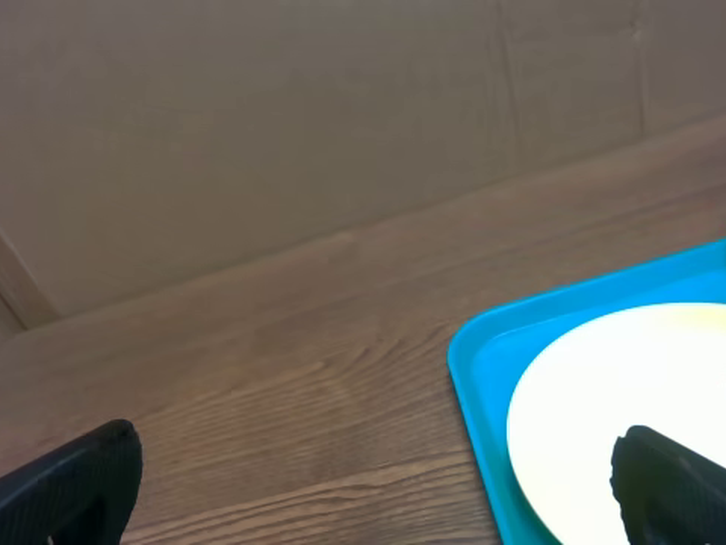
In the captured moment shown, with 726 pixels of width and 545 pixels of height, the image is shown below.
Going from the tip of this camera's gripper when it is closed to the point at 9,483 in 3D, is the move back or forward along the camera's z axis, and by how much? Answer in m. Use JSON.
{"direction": "back", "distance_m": 0.027}

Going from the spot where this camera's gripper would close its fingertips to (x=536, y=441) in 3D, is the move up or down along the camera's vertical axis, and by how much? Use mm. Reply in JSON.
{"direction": "down", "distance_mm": 57}

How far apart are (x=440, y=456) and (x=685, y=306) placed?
0.575ft

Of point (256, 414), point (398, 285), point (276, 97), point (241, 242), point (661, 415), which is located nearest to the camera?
point (661, 415)

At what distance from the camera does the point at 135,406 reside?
0.443 meters

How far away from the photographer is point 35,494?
0.224ft

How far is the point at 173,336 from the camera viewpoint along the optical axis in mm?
534

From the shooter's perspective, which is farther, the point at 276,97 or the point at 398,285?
the point at 276,97

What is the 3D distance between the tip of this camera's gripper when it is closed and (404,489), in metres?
0.205

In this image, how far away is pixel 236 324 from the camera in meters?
0.510

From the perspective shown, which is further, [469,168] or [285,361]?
[469,168]

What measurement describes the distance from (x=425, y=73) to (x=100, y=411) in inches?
18.80

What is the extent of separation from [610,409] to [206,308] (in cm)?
43.7

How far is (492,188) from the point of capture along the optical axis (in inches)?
23.22

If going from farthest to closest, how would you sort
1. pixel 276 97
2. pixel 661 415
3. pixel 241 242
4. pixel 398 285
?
1. pixel 241 242
2. pixel 276 97
3. pixel 398 285
4. pixel 661 415

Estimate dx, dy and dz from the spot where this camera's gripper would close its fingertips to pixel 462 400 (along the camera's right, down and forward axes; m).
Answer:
(0.059, 0.044, 0.204)

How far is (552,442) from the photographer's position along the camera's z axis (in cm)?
26.1

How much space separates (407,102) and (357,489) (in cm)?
42.7

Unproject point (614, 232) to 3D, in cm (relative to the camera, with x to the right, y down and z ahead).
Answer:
(22.4, -3.6, 42.7)

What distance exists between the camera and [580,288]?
355 mm

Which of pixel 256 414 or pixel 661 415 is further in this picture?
pixel 256 414

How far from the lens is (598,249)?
0.416 meters

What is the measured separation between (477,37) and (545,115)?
0.122m

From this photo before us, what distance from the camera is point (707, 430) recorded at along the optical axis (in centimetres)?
24.2

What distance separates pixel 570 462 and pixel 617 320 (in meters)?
0.101

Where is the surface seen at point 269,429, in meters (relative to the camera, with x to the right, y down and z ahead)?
(-0.068, 0.114, 0.360)

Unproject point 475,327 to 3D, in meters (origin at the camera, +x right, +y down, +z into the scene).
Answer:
(0.083, 0.040, 0.357)
